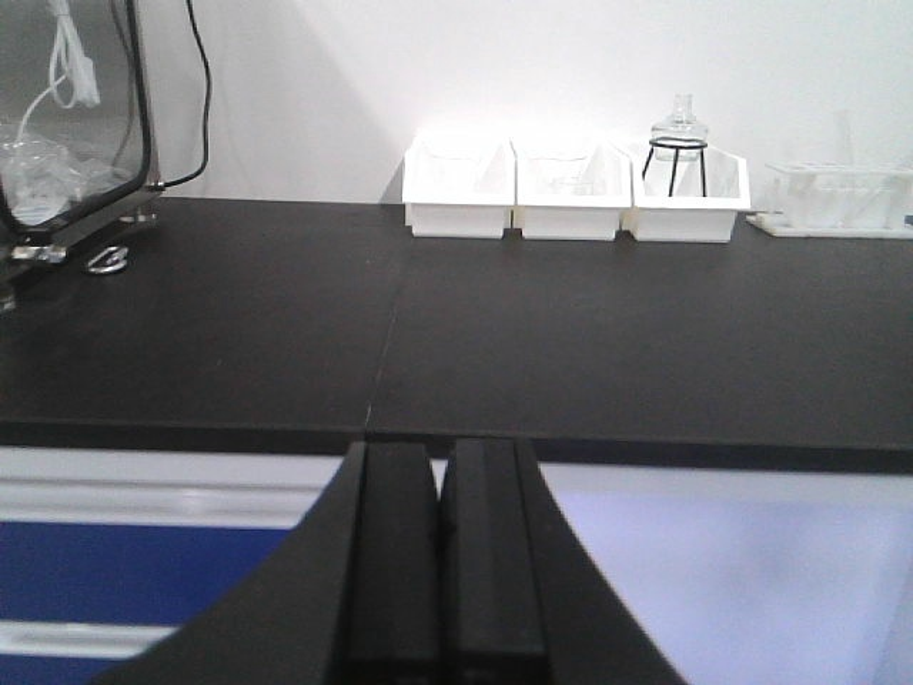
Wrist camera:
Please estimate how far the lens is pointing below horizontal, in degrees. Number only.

24

